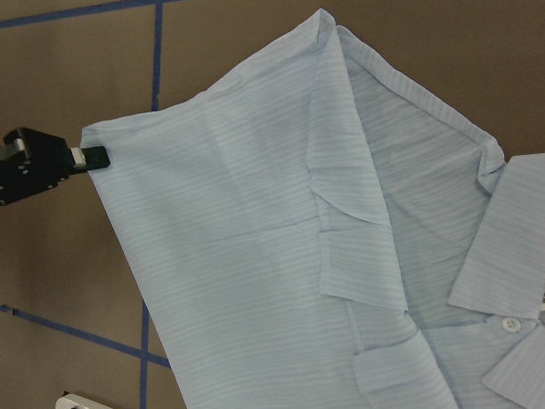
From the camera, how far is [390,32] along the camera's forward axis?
0.335 meters

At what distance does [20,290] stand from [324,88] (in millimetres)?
495

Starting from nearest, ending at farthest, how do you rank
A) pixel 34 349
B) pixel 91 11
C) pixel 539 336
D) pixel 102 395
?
pixel 539 336, pixel 91 11, pixel 102 395, pixel 34 349

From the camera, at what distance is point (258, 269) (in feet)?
1.268

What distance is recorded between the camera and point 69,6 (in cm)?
48.6

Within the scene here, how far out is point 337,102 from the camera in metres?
0.340

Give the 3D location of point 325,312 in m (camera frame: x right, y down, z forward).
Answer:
(0.046, 0.094, 0.361)

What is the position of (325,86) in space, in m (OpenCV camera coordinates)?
(0.044, -0.098, 0.343)

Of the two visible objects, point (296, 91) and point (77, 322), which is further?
point (77, 322)

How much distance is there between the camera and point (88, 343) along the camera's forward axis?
51.0cm

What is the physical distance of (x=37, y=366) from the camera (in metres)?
0.556

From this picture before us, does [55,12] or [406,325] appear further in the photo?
[55,12]

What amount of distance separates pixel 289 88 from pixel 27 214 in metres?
0.405

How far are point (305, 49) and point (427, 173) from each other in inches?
5.70

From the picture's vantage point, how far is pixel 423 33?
12.77 inches

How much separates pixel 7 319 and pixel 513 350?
24.40 inches

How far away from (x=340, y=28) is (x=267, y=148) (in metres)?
0.119

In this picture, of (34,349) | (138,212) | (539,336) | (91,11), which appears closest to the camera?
(539,336)

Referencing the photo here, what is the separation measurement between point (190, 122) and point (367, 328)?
0.246 metres

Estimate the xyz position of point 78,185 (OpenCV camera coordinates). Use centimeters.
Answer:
(-23.5, -2.3, 50.0)

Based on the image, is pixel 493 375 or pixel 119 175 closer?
pixel 493 375

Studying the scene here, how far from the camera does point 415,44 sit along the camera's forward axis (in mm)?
327

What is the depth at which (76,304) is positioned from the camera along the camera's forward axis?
515 millimetres
